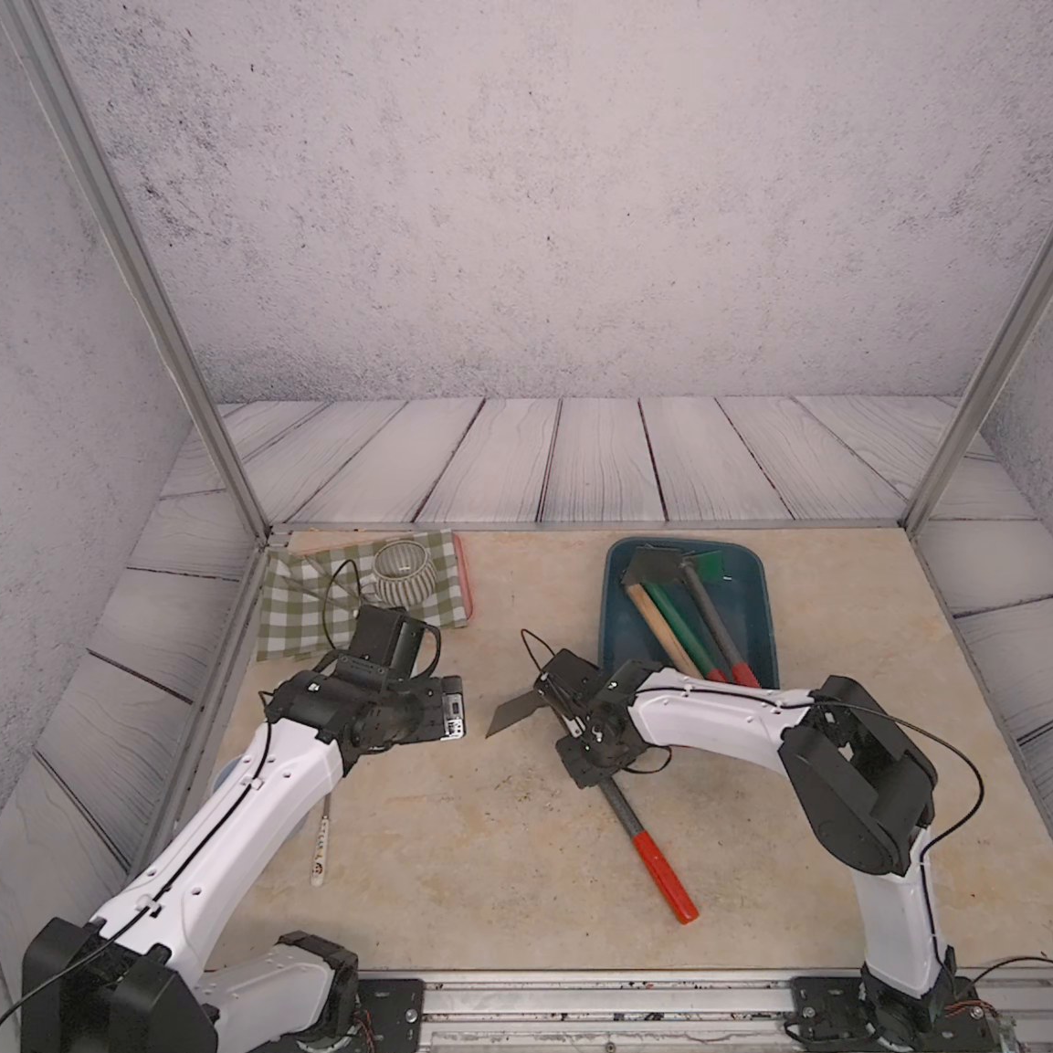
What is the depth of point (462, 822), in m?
0.894
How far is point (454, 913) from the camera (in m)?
0.824
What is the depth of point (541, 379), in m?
1.054
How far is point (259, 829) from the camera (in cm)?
47.1
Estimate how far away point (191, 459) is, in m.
1.059
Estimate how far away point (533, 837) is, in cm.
88.3
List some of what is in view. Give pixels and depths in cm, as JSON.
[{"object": "striped ceramic cup", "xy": [405, 575], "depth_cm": 106.2}, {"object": "green white checkered cloth", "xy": [311, 593], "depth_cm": 112.6}]
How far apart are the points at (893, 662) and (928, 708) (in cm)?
8.1
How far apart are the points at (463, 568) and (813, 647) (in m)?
0.575
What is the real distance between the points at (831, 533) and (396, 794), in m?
0.857
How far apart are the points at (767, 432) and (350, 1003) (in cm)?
97.1
